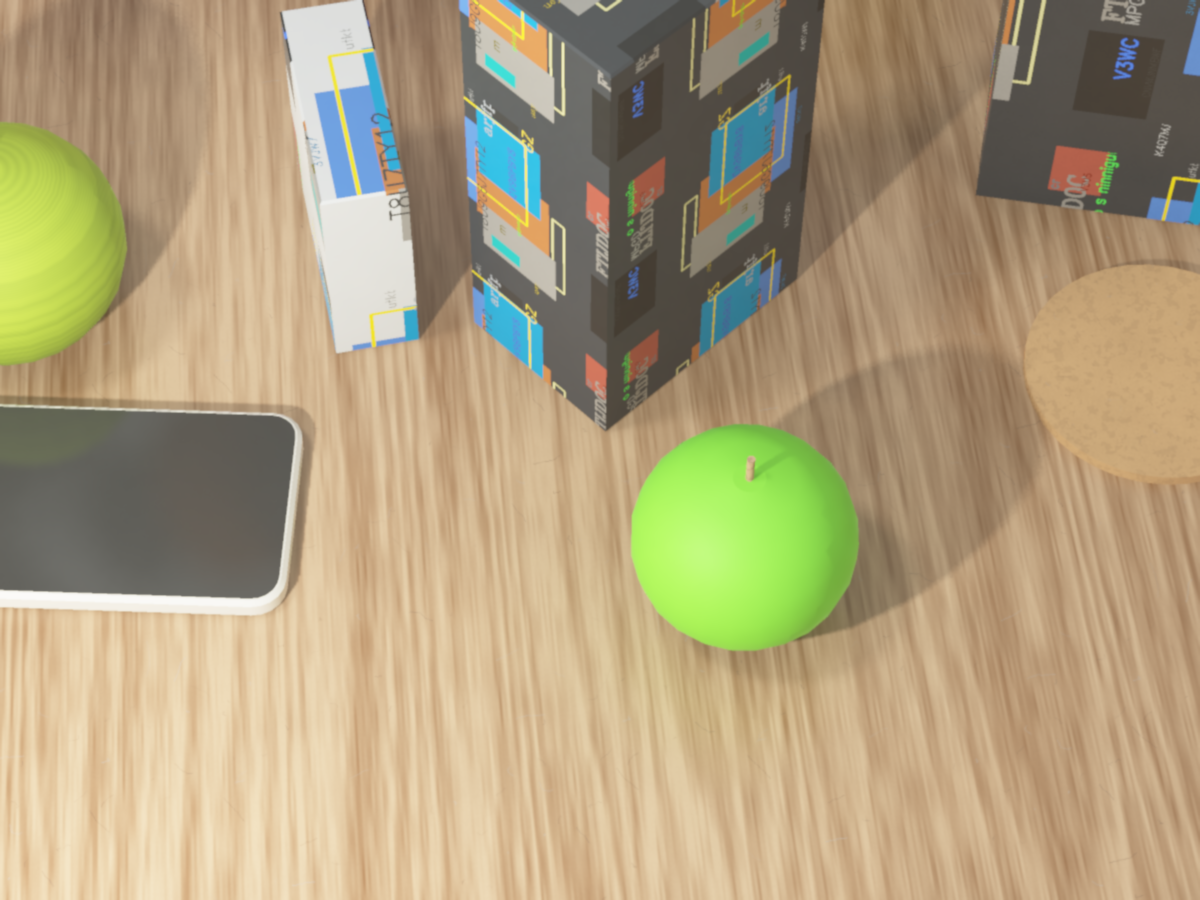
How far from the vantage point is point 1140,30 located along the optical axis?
949 millimetres

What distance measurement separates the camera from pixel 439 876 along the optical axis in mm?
877

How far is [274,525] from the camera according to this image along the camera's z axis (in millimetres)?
938

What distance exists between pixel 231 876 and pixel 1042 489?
29.2 centimetres

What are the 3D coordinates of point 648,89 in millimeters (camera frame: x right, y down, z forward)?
(14, -104, 847)

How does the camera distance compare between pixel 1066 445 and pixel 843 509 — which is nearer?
pixel 843 509

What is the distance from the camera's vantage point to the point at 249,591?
924 mm

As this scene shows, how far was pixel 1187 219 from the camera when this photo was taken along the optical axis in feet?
3.346

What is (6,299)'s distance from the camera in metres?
0.933

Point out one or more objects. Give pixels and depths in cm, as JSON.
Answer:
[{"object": "box", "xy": [351, 175], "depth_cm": 92.9}]

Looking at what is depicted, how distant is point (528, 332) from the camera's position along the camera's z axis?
3.176 feet

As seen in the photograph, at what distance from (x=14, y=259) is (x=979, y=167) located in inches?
13.28

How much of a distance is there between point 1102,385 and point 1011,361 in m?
0.032

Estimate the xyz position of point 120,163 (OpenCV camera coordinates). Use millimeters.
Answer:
(-170, -101, 1035)

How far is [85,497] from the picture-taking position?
37.17 inches

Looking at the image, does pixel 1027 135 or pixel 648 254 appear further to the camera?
pixel 1027 135

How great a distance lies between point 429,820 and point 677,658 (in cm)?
9.5
